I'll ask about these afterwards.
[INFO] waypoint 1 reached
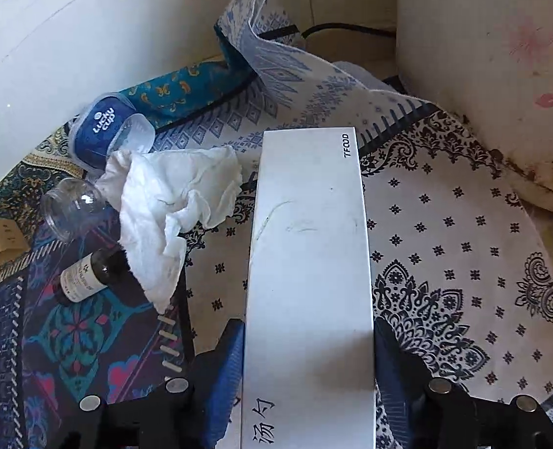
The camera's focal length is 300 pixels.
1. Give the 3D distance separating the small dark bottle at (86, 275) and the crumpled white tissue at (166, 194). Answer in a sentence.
Measured in 3D, the distance from the small dark bottle at (86, 275) to the crumpled white tissue at (166, 194) is 0.080 meters.
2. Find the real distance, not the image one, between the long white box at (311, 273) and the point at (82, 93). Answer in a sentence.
The distance separating the long white box at (311, 273) and the point at (82, 93) is roughly 0.294 meters.
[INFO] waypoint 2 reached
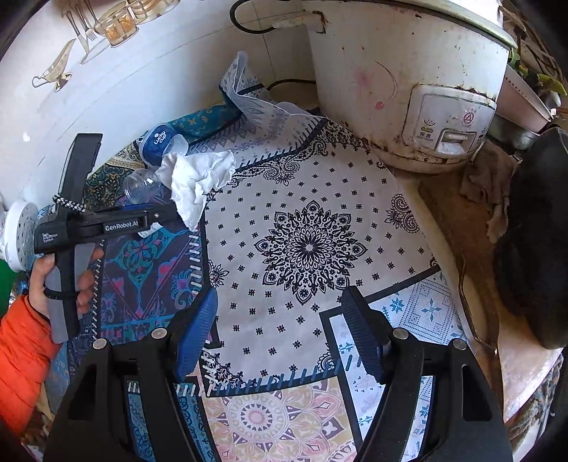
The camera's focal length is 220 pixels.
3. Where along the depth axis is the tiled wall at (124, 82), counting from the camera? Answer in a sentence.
The tiled wall at (124, 82) has a depth from the camera of 0.217 meters.
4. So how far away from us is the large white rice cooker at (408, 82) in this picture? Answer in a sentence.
The camera's distance to the large white rice cooker at (408, 82) comes out to 0.115 meters.
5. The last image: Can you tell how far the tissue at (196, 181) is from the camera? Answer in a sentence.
Looking through the camera, the tissue at (196, 181) is about 0.252 meters away.
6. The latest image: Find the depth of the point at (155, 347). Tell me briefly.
The point at (155, 347) is at a depth of 0.064 meters.
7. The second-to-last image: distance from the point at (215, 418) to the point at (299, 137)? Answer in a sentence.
The real-world distance between the point at (215, 418) and the point at (299, 137) is approximately 0.128 meters.
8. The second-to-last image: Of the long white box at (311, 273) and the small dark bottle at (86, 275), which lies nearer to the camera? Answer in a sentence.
Between the long white box at (311, 273) and the small dark bottle at (86, 275), the lens is nearest to the long white box.
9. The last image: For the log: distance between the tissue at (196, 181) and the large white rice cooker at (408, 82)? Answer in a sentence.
The tissue at (196, 181) and the large white rice cooker at (408, 82) are 0.250 meters apart.
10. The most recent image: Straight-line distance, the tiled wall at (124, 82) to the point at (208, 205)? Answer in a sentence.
The tiled wall at (124, 82) and the point at (208, 205) are 0.263 meters apart.
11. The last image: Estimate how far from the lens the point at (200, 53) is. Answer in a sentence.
The distance from the camera to the point at (200, 53) is 0.227 meters.
